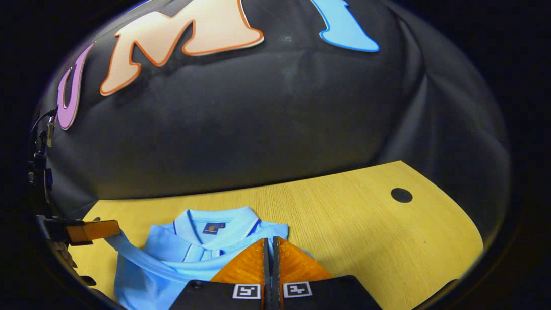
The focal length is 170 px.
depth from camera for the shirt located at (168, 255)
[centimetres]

Estimated at 16.3 centimetres.

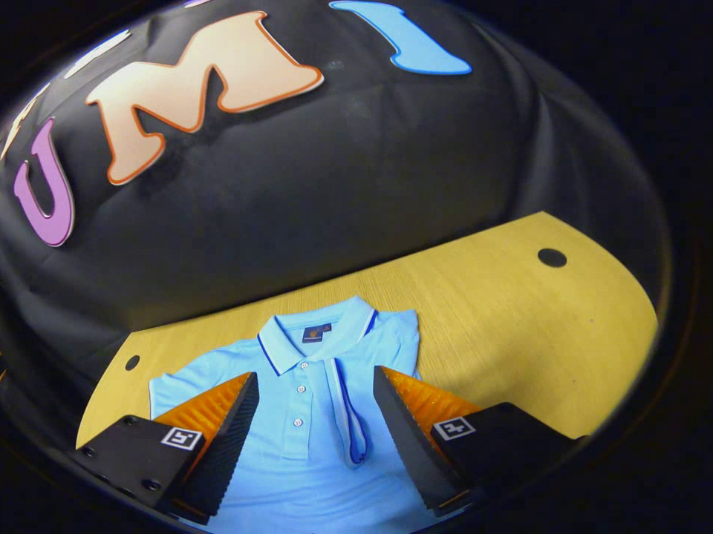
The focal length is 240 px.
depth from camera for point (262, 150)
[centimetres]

Estimated at 25.8 centimetres.

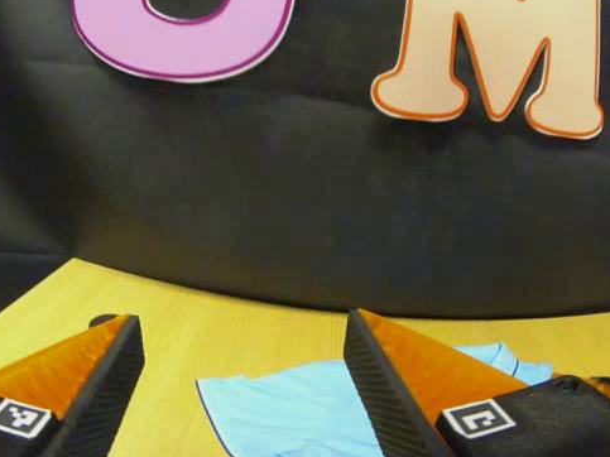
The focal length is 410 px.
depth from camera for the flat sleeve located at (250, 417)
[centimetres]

Estimated at 35.6 centimetres.

